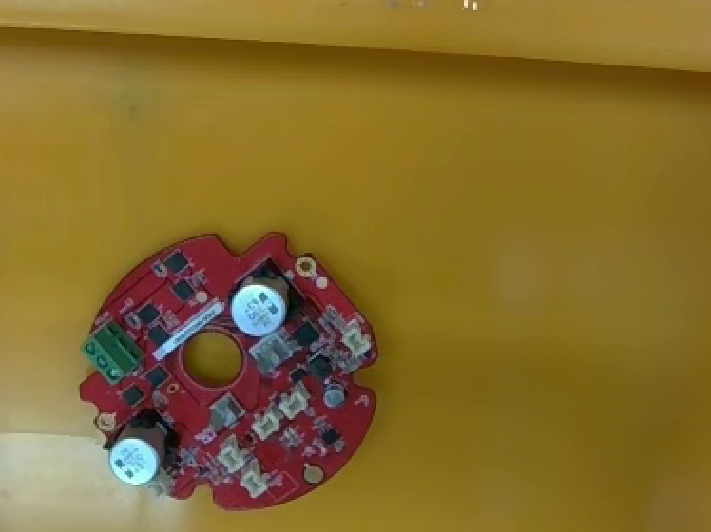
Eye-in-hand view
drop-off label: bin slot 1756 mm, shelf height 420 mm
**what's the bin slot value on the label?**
1756 mm

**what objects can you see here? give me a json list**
["red circuit board", "yellow surface"]

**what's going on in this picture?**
a roundish red circuit board with various electronic parts on it is lying on a plain yellow surface.

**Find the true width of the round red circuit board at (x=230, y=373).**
3.2 in

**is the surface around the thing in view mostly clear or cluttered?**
it's mostly clear, with lots of empty space.

